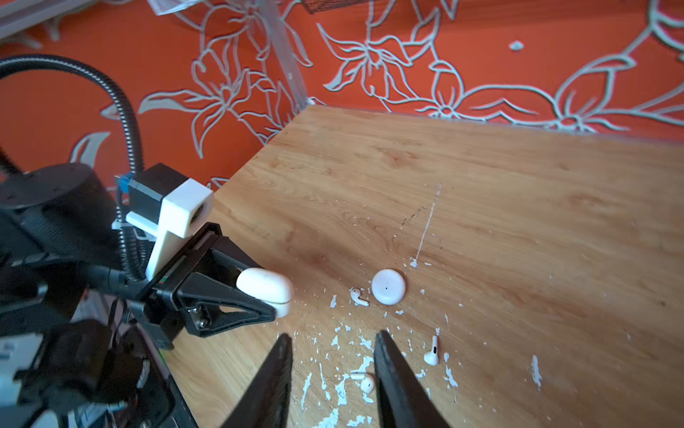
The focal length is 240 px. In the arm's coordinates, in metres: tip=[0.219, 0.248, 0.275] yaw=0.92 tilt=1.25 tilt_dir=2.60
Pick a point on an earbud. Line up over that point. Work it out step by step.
Earbud: at (431, 357)
Spot straight below the gripper: (402, 415)
Offset right in the picture ≈ 0.045 m
Offset up in the picture ≈ 0.051 m
Picture right, in the arm's axes = (cos(yaw), sin(yaw)) = (cos(0.92), sin(0.92)) = (0.606, 0.796)
Picture up, in the arm's axes = (-sin(yaw), cos(yaw)) = (-0.796, 0.606)
Move = offset right · picture right + offset up · picture up = 0.045 · (0.606, 0.796) + 0.051 · (-0.796, 0.606) = (-0.013, 0.067) m
Target = tip + move = (0.219, 0.248) + (-0.013, 0.067) = (0.206, 0.315) m
Length of the move = √((-0.013)² + 0.067²) = 0.068 m
Lined up before the move (within 0.02 m)? 0.068 ≥ 0.02, so no
